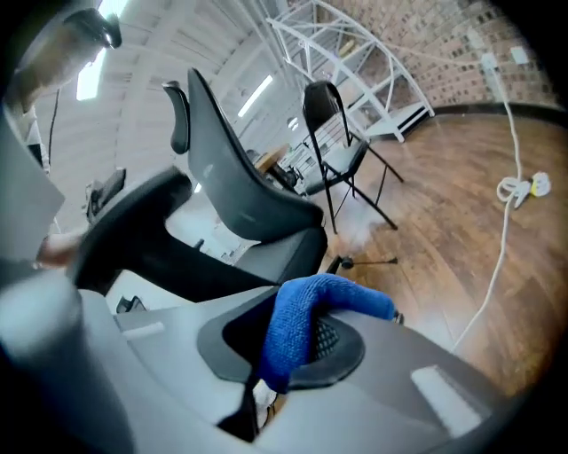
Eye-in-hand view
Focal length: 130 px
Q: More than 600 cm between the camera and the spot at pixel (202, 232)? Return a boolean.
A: False
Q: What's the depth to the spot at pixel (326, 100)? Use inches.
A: About 18.4 in.
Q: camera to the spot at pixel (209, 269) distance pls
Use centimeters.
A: About 14.9 cm.
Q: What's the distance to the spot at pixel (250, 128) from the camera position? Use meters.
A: About 4.314 m.
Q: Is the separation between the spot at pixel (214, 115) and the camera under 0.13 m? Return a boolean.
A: False
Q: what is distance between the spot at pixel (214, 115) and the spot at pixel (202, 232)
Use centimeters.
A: About 483.0 cm.
